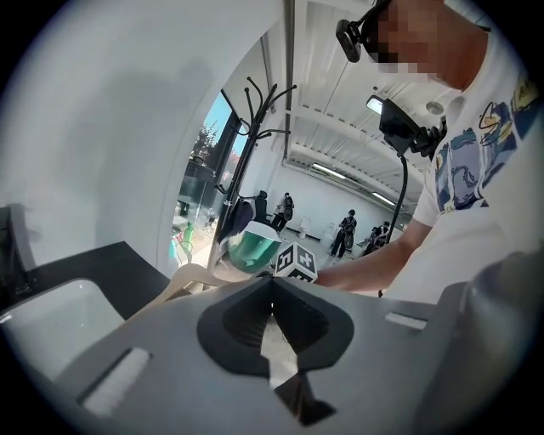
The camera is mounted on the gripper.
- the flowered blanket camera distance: no flowered blanket visible
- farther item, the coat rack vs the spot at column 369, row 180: the spot at column 369, row 180
